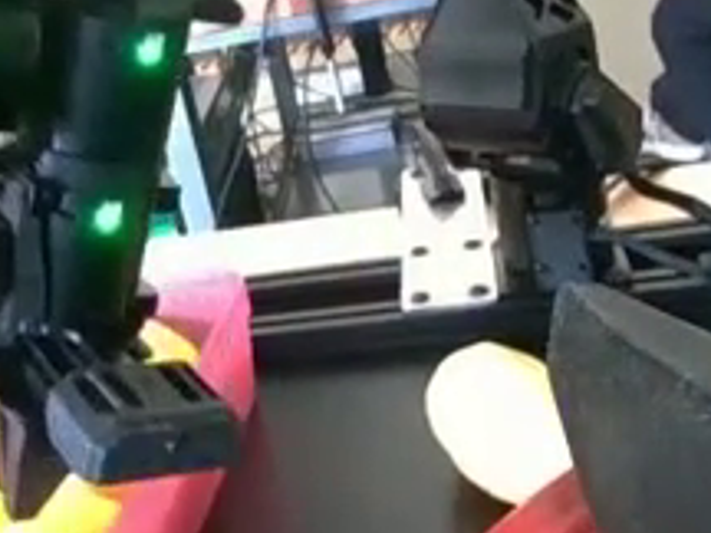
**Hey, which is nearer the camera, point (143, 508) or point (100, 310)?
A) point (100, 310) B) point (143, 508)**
A)

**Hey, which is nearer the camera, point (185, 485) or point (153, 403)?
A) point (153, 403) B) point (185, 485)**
A)

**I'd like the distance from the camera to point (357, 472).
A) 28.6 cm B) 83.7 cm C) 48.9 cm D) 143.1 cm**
C)

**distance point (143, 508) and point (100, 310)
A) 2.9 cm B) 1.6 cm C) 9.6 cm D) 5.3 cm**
C)

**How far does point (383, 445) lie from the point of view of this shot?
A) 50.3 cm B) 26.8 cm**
A)

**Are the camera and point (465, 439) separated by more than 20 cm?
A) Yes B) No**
A)

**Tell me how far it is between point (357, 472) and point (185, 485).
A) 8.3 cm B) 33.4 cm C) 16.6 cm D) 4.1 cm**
A)

